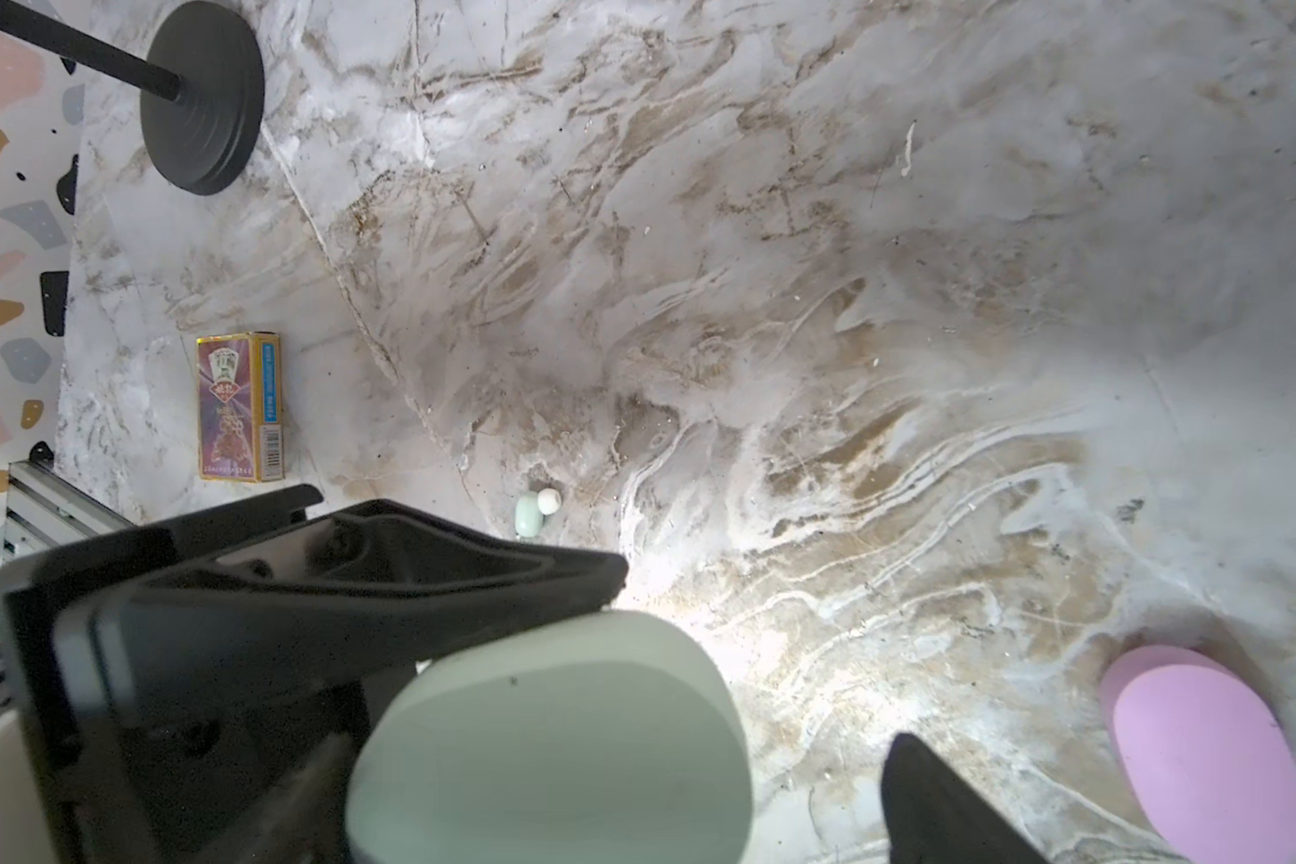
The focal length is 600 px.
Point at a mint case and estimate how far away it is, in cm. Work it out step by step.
Location: (555, 787)
Edges: (351, 850), (744, 736)
Span in the image = sqrt((744 - 351)^2 + (850 - 736)^2) = 409 px
Actual span: about 6.0 cm
Depth = focal length * actual span / span in the image = 600 * 6.0 / 409 = 8.8 cm
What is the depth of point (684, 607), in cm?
27.8
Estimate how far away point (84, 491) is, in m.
0.504
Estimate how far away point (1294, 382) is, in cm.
18.9
